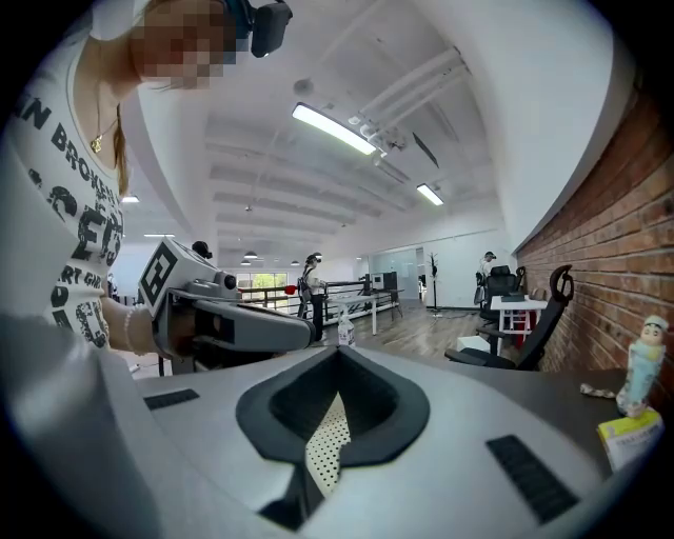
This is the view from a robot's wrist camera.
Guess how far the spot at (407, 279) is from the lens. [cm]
531.3cm or so.
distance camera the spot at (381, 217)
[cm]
About 597.7cm from the camera.
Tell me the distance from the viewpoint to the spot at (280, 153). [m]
Its depth is about 2.482m.
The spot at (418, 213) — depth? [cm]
Depth: 481.9cm.
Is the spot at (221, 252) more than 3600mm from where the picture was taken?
yes
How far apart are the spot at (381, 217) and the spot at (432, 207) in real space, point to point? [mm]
That's roughly 1998mm.
